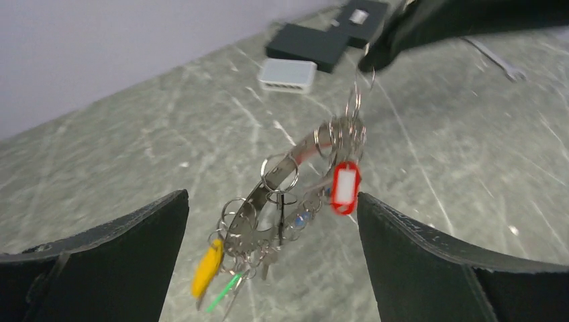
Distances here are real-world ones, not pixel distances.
**Between the point at (x=143, y=184) and the point at (x=77, y=147), what's the distance? Use a full sentence.**
The 3D distance between the point at (x=143, y=184) and the point at (x=77, y=147) comes to 17.8cm.

**Estimate the distance from the camera to the point at (x=77, y=147). Tell me briefly.**
The point at (x=77, y=147) lies at roughly 54.4cm from the camera.

**Which has the larger depth value, the point at (x=143, y=184) or the point at (x=323, y=308)? Use a full sentence.**
Of the pair the point at (x=143, y=184) and the point at (x=323, y=308), the one farther out is the point at (x=143, y=184).

